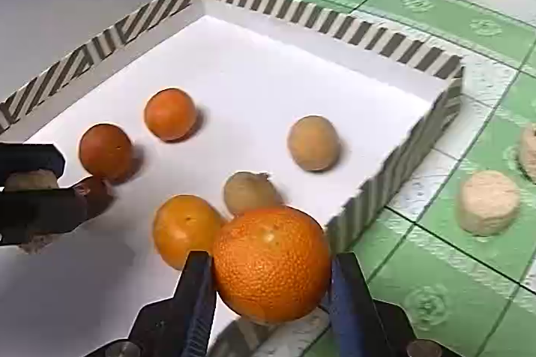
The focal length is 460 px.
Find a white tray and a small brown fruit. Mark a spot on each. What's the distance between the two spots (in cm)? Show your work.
White tray: at (258, 58), depth ≈ 31.4 cm
Small brown fruit: at (312, 139), depth ≈ 22.3 cm
Difference across the image ≈ 6.4 cm
Depth difference = 31.4 - 22.3 = 9.1 cm
Total distance = √(difference across the image² + depth difference²) = √(6.4² + 9.1²) = 11.1 cm
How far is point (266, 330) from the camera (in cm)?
17.3
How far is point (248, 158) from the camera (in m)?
0.251
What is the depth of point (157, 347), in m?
0.082
